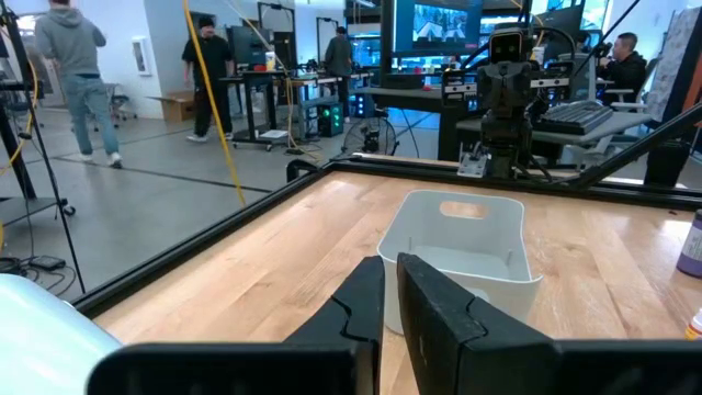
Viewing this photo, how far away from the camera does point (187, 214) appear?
2700 millimetres

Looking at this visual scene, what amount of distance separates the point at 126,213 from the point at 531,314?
306.7cm

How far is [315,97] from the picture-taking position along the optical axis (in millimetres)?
5014

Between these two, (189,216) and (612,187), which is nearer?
(612,187)

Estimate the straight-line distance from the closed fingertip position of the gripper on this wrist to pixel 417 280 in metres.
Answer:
0.025

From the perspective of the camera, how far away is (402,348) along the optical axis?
12.58 inches

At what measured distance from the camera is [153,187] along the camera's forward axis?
10.866ft

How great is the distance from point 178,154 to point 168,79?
2.244 meters

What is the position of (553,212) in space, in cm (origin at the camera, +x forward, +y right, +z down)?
(60.4, 34.1, 1.9)

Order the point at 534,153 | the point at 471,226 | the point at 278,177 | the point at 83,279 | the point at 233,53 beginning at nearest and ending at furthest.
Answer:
the point at 471,226 < the point at 534,153 < the point at 83,279 < the point at 278,177 < the point at 233,53

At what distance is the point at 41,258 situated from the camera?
6.858 ft

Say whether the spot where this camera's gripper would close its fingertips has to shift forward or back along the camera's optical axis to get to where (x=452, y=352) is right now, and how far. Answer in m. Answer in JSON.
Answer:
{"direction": "back", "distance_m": 0.046}

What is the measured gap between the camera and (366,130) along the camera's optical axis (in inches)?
143.09

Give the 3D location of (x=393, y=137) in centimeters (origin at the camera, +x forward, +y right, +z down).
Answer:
(357.4, 39.5, -64.0)

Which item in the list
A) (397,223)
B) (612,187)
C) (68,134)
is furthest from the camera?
(68,134)

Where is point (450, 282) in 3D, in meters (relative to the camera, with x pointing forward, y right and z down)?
(0.083, 0.023, 0.019)

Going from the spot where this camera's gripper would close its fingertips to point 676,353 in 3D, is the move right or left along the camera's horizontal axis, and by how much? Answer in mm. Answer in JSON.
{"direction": "right", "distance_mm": 22}

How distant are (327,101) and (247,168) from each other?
1.662 metres

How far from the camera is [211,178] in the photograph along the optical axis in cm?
352.0

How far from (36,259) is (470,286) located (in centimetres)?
269.6

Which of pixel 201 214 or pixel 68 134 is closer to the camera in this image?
pixel 201 214

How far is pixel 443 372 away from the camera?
0.068 metres

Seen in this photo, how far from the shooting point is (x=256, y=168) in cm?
381.7

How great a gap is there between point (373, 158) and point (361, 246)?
0.416m

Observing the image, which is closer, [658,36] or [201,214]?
[201,214]

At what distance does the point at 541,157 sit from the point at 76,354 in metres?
1.010

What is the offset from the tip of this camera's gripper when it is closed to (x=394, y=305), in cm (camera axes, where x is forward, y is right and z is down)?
(21.9, 2.7, 7.7)
